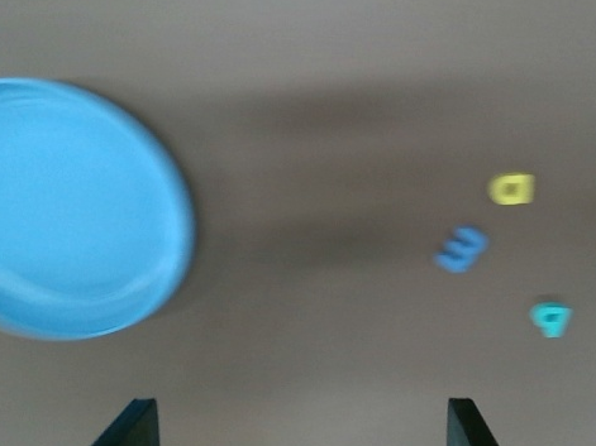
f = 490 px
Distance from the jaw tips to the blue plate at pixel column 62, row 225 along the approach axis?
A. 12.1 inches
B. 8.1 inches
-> B
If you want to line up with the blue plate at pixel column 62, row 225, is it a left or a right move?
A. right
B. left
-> B
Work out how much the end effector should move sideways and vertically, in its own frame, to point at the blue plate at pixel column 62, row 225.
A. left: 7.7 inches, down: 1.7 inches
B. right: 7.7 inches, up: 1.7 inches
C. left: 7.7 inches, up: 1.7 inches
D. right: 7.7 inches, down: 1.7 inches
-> C
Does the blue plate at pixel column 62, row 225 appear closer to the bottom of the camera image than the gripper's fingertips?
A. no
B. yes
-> A
